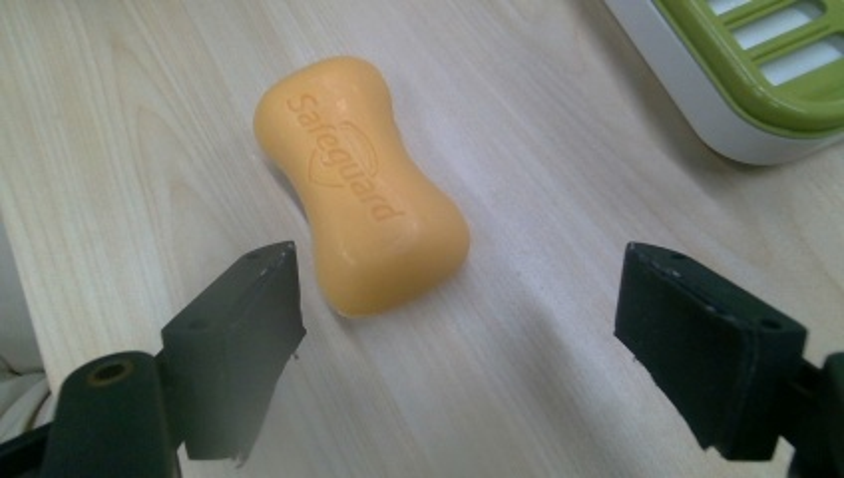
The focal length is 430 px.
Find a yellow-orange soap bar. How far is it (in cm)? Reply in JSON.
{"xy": [389, 224], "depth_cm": 12.8}
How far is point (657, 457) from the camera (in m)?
0.133
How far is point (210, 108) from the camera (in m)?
0.185
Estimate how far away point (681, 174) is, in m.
0.156
